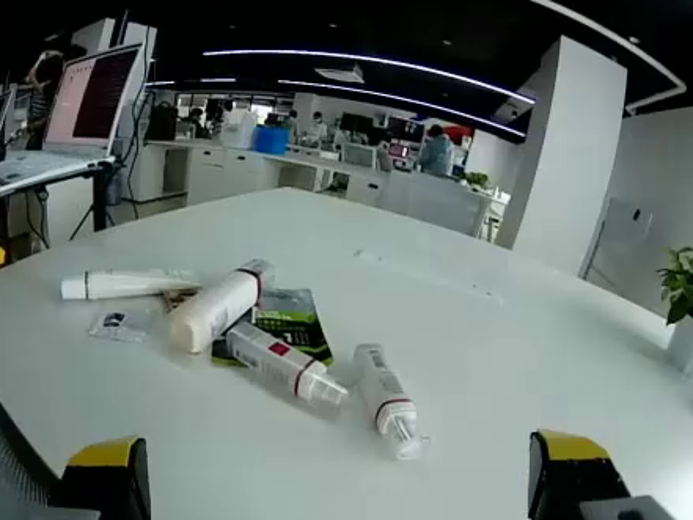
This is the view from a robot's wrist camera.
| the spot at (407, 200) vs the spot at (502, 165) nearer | spot at (407, 200) |
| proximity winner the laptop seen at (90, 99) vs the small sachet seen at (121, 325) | small sachet |
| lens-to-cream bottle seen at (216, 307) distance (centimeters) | 29.2 |
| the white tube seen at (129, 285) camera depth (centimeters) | 32.7 |
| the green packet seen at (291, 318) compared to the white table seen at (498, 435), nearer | white table |
